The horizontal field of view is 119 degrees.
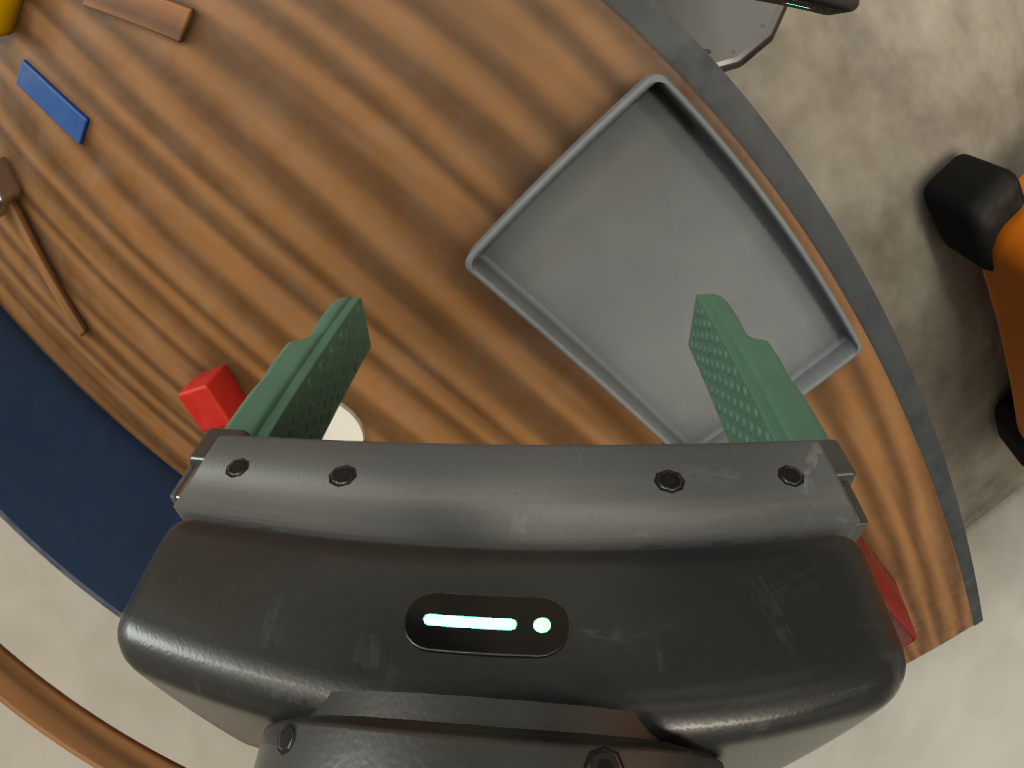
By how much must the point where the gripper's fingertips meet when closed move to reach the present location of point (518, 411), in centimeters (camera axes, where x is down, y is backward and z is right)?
(5.0, -35.5, 0.2)

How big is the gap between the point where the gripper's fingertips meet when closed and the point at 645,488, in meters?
0.101

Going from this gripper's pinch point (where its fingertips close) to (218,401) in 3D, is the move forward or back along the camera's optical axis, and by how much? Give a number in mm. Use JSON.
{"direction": "forward", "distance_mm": 337}

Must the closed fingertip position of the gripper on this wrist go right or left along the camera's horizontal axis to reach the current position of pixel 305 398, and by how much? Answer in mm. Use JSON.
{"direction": "left", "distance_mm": 58}

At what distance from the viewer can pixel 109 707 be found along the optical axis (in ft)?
4.081

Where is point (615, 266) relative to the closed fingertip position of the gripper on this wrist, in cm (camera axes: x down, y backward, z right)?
(-7.9, -24.7, 8.4)

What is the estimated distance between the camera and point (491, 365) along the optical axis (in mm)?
489

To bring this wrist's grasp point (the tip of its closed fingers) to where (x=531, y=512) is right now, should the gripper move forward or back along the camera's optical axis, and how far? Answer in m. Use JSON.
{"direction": "back", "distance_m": 0.095}

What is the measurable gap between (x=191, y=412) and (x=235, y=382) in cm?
6.8

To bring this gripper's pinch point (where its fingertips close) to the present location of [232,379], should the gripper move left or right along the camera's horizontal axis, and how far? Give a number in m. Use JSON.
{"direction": "left", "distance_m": 0.340}

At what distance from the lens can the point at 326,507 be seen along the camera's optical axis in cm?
6.9

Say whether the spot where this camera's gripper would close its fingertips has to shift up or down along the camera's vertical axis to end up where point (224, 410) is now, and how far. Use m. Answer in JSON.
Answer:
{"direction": "down", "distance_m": 0.052}

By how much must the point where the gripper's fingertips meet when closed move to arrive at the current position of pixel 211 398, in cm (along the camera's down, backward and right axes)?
(3.8, -33.0, -34.8)

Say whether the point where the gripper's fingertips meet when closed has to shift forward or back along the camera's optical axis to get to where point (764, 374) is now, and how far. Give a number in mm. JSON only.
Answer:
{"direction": "back", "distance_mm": 50}

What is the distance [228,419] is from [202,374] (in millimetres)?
72

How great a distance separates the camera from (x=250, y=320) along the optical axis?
487 millimetres

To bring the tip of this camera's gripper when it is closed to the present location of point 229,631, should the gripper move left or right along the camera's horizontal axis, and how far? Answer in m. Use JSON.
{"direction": "left", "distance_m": 0.041}

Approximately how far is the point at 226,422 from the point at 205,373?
7.0 centimetres

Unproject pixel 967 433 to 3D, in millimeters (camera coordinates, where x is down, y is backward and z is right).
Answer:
(222, -1548, 2047)

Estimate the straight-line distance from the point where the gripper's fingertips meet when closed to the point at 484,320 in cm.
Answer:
30.3
